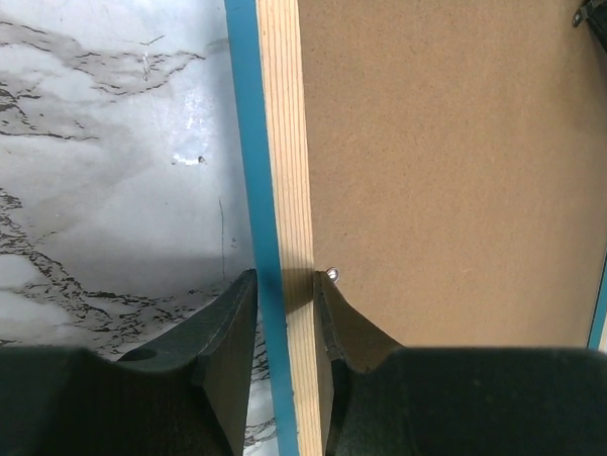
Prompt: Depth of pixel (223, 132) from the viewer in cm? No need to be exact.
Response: About 14 cm from the camera.

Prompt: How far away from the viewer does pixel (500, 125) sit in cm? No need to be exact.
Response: Pixel (500, 125) sits about 21 cm away.

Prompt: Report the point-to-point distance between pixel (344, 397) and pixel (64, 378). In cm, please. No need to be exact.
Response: About 3 cm apart.

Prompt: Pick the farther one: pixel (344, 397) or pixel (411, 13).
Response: Pixel (411, 13) is deeper.

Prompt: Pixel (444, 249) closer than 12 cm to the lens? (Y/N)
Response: N

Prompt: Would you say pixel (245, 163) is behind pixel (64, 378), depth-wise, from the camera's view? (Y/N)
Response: Y

